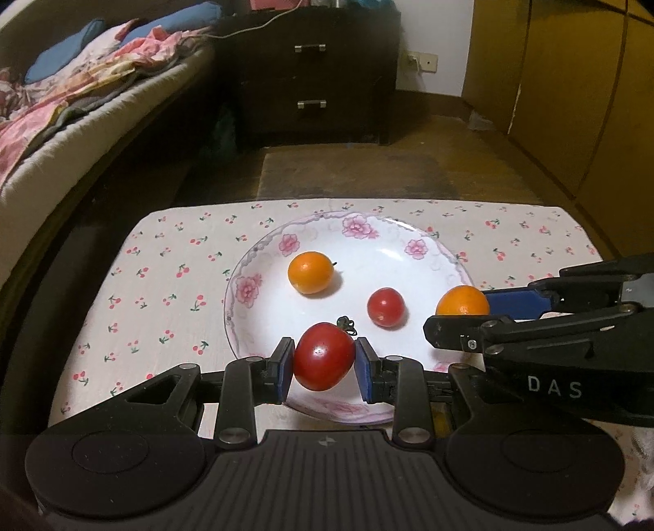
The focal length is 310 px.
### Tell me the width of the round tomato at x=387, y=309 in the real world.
2.7 cm

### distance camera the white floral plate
27.3 cm

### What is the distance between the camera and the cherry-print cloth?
23.8 cm

